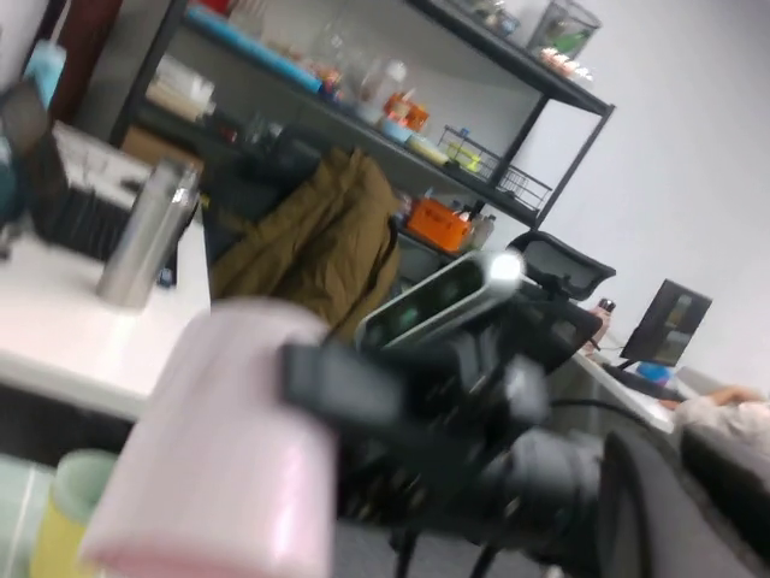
distance from the silver bottle at (146, 235) to the brown coat at (326, 241) is roughly 0.73 m
